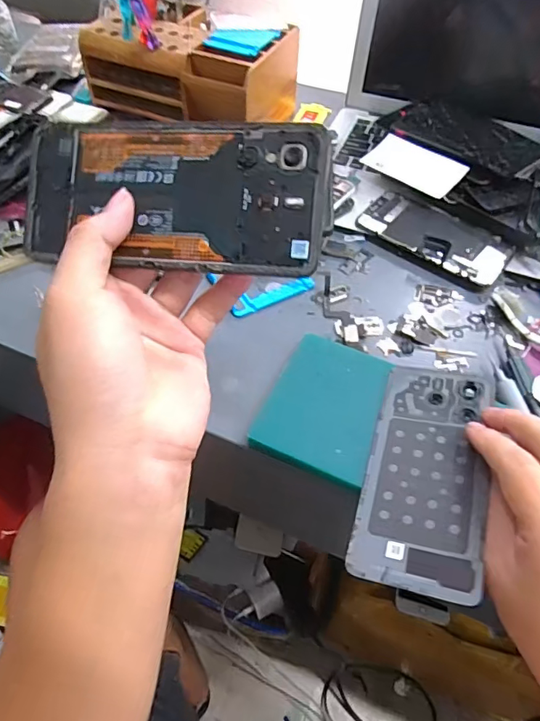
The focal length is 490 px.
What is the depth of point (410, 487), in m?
0.318
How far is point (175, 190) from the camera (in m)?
0.251
